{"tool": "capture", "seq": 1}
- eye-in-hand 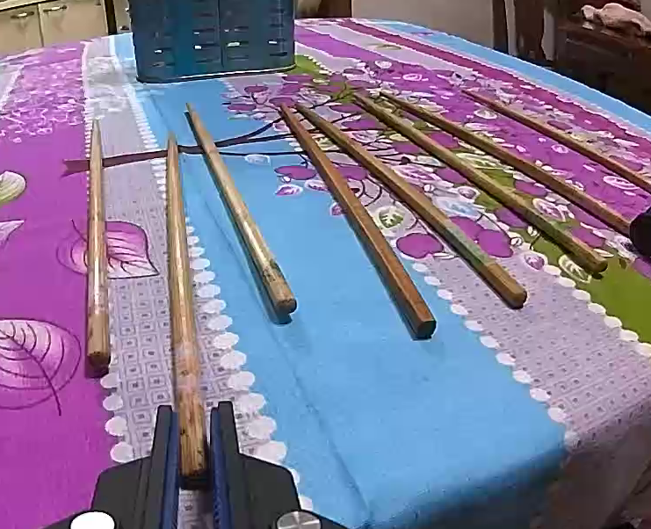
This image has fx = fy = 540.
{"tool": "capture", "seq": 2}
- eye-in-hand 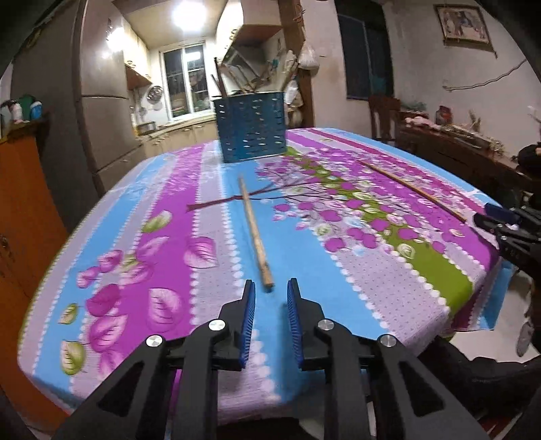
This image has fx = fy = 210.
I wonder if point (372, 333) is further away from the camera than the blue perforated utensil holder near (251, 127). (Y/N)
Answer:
N
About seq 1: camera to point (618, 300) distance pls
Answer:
192 millimetres
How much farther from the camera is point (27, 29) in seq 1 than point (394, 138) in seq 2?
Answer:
828 millimetres
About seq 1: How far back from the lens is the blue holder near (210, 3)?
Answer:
414 millimetres
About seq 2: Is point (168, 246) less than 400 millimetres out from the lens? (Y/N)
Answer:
Y
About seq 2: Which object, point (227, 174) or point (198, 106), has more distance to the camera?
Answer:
point (198, 106)
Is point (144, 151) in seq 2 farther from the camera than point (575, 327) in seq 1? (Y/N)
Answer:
Y
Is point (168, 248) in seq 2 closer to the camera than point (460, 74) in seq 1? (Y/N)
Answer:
Y
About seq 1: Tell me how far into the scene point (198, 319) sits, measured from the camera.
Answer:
169 millimetres
